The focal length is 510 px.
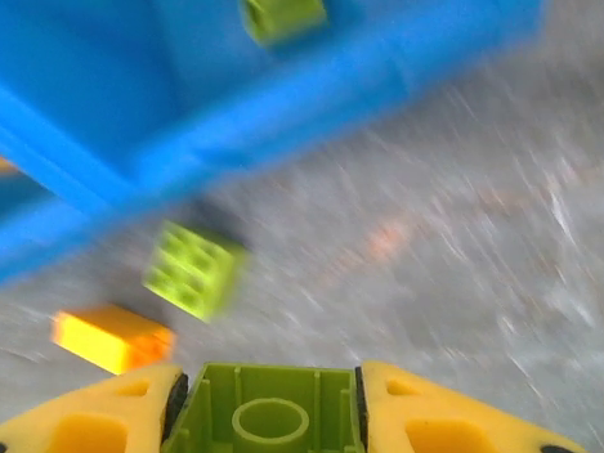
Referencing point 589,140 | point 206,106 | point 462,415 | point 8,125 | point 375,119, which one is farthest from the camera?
point 206,106

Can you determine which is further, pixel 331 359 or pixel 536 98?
pixel 331 359

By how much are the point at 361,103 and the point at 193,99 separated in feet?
0.308

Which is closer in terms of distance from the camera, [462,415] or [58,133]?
[462,415]

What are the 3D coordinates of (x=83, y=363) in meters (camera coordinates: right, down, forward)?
(-0.113, 0.071, 0.255)

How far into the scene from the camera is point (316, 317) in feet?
0.693

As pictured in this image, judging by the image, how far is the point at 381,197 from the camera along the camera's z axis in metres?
0.202

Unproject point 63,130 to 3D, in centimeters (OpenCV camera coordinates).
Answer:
(-7.5, -3.0, 15.3)

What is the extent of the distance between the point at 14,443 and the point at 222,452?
0.032 meters

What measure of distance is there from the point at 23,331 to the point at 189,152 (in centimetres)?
17.5

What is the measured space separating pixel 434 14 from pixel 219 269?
124mm

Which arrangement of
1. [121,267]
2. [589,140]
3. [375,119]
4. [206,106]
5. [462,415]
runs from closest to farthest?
1. [462,415]
2. [589,140]
3. [375,119]
4. [206,106]
5. [121,267]

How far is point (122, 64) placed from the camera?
0.195m

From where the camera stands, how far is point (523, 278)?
0.184 meters

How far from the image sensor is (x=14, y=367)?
0.272 m

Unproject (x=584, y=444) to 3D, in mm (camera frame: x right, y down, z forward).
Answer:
(94, 73, 178)

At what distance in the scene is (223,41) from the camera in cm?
22.4

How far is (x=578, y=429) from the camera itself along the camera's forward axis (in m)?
0.178

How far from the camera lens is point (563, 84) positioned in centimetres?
18.0

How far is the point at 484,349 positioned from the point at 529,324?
0.70 inches

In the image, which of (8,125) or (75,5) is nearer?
(8,125)

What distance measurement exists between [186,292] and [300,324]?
0.163ft

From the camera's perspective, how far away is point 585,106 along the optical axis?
7.00 inches
